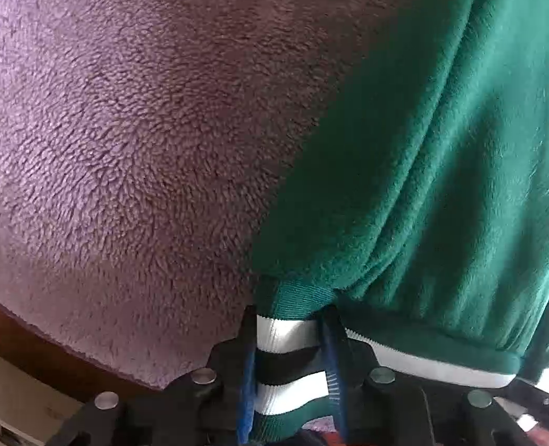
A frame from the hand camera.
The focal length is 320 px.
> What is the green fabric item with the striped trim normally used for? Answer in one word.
Wearing
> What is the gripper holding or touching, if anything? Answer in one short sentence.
The gripper is at the striped edge of a green garment.
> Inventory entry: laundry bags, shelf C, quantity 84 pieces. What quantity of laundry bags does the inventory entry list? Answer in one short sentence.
The entry lists 84 pieces.
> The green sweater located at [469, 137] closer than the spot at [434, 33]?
Nope
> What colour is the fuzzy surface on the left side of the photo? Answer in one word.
Purple
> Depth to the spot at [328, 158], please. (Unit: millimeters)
113
